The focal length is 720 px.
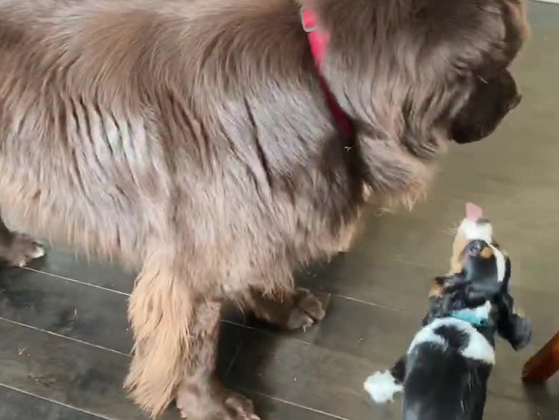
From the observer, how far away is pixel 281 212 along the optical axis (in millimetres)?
1121

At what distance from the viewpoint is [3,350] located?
1591 millimetres

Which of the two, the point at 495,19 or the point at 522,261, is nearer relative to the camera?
the point at 495,19

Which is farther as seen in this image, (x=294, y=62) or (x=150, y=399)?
(x=150, y=399)

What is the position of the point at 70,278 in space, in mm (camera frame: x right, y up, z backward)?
(-509, -168, -1728)

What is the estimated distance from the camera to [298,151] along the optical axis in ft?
3.53

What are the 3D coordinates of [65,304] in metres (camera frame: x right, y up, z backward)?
(-0.51, -0.22, -1.68)

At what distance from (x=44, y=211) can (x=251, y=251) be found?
0.38 metres

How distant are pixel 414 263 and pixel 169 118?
0.87 metres

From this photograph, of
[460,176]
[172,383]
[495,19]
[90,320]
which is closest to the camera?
[495,19]

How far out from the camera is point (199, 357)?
137 cm

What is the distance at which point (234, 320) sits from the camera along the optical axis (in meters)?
1.64

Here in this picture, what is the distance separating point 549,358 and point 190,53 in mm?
923

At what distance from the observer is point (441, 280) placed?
1.33 meters

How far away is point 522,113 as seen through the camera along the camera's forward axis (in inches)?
83.5

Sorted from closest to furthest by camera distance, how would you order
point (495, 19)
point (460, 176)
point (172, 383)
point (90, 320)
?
point (495, 19) → point (172, 383) → point (90, 320) → point (460, 176)

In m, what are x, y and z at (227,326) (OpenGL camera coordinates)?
(-0.12, -0.26, -1.63)

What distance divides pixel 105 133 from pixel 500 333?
2.62 feet

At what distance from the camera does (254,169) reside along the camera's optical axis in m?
1.08

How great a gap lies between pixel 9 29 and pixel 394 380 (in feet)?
3.06

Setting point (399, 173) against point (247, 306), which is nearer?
point (399, 173)

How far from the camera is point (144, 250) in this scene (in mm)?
1222

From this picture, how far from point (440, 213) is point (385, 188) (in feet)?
2.36
